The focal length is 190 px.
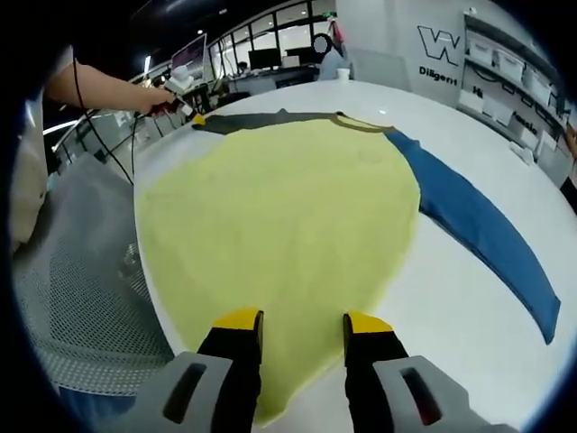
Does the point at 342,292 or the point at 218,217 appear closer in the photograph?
the point at 342,292

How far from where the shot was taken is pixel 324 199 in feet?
0.624

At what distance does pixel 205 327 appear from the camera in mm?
118

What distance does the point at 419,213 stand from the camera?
0.565 ft

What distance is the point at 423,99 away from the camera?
0.597 metres

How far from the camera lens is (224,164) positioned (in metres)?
0.263

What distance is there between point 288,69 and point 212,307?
268.1cm

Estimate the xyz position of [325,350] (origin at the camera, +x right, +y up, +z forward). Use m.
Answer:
(0.017, -0.080, 0.104)

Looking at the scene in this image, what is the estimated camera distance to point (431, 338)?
9.6 centimetres

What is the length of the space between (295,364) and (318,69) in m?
2.796

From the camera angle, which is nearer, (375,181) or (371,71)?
(375,181)

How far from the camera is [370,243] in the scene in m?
0.152

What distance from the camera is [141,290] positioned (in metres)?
0.144

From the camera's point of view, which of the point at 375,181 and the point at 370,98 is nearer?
the point at 375,181

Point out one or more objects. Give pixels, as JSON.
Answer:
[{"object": "mesh chair", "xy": [81, 289]}]

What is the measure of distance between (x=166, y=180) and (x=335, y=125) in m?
0.322

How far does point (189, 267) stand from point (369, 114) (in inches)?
18.45

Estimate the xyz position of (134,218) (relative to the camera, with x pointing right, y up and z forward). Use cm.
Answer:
(-26.6, 1.3, 22.5)
